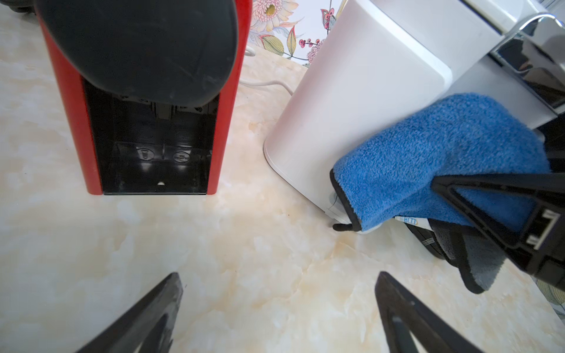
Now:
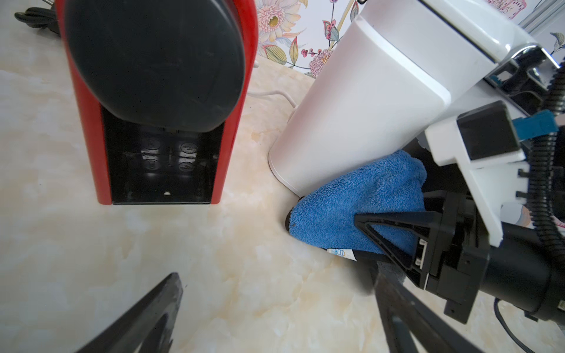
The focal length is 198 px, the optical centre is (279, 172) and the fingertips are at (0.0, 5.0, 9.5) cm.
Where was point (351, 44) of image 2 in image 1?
[348, 19]
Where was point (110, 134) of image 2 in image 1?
[98, 119]
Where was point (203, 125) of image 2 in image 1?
[193, 98]
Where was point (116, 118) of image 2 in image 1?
[99, 92]
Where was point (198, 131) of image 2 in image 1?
[188, 106]
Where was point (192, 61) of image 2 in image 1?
[178, 22]
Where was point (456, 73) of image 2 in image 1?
[458, 48]
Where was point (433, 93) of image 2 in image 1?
[433, 71]
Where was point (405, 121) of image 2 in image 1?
[404, 102]
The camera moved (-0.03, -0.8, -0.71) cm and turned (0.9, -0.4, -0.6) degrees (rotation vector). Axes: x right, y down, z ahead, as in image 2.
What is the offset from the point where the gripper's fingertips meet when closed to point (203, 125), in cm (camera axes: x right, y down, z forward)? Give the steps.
Same point in image 1: (193, 98)
Lens distortion: small
Without the rotation = (193, 98) rotated by (-0.9, 0.4, 0.6) degrees = (196, 101)
Parallax in y = 101 - 125 = -24 px
Pixels from centre = 101 - 172 = -71 px
Depth = (focal length * move down - pixels from centre * move ahead) / parallax = (198 * (-0.8) - (-71) * (-0.71)) / (-24) = (-158.4 - 50.41) / (-24) = -208.81 / (-24) = 8.7 cm
Right of the camera: about -3.4 cm
Down from the camera: about -1.9 cm
From the fingertips = (right, down, depth) - fingertips = (-3.4, -1.9, 8.7) - (0.0, 5.0, 9.5) = (-3.4, -6.9, -0.8) cm
If I closed now, would that point be between the fingertips? no
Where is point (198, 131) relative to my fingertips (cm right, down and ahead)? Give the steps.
Same point in image 1: (188, 106)
Lens distortion: small
Without the rotation = (188, 106) rotated by (-0.9, 0.4, 0.6) degrees = (191, 109)
Parallax in y = 109 - 131 = -22 px
Pixels from centre = 109 - 172 = -63 px
Depth = (focal length * move down - pixels from centre * move ahead) / parallax = (198 * (-0.8) - (-63) * (-0.71)) / (-22) = (-158.4 - 44.73) / (-22) = -203.13 / (-22) = 9.2 cm
Right of the camera = (x - centre x) * depth / focal length = (198 - 279) * 9.2 / 198 = -3.8 cm
Down from the camera = (y - centre y) * depth / focal length = (131 - 172) * 9.2 / 198 = -1.9 cm
From the fingertips = (right, down, depth) - fingertips = (-3.8, -1.9, 9.2) - (0.0, 5.0, 9.5) = (-3.8, -6.9, -0.3) cm
If I closed now, would that point be between the fingertips? no
